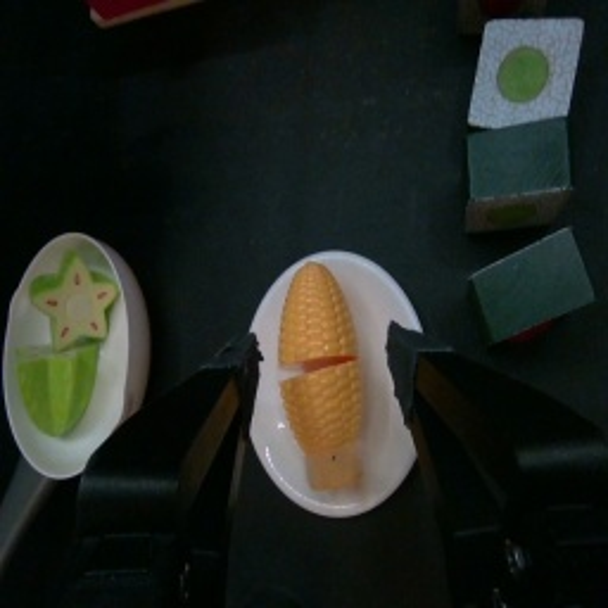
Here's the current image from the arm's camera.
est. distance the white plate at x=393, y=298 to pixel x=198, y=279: 5.4 inches.
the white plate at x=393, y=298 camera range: 7.6 inches.
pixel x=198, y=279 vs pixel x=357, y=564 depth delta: 2.1 inches.
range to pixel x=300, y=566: 8.6 inches.
